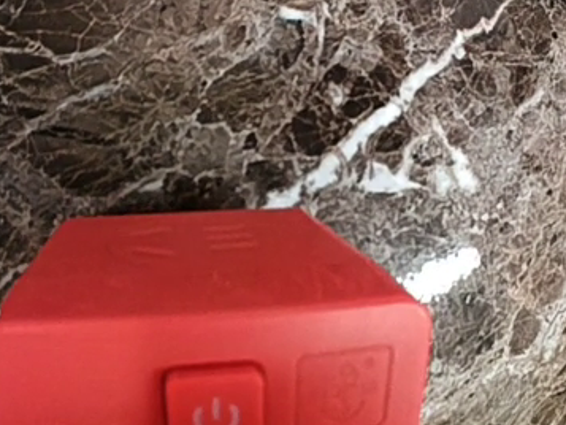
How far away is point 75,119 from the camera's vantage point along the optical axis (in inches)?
5.14

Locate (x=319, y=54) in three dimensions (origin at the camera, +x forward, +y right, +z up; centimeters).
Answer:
(15.2, 1.1, 4.5)

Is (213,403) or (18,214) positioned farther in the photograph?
(18,214)

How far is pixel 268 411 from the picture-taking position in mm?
66

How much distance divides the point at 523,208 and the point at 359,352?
0.137 metres

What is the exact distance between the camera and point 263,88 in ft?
0.481

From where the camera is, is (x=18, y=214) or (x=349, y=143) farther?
(x=349, y=143)

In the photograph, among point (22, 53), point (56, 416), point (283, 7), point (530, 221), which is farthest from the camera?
point (530, 221)

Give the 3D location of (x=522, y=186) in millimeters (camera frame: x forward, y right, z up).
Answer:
(180, 85, 9)

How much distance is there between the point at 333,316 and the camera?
67 mm

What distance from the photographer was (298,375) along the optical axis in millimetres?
66

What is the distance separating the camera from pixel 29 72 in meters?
0.125

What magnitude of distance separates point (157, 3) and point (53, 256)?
3.18 inches

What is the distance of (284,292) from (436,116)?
114 mm

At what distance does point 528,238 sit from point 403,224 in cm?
5.5

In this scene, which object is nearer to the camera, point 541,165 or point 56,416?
point 56,416

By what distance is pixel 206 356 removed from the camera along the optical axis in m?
0.063

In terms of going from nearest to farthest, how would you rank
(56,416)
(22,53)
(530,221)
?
(56,416), (22,53), (530,221)

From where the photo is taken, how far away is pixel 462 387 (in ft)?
0.580

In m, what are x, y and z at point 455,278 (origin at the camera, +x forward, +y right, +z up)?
(0.172, 0.057, -0.022)

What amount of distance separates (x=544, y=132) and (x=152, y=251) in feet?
0.506

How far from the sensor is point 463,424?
0.179 meters

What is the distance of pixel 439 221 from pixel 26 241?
0.122 m
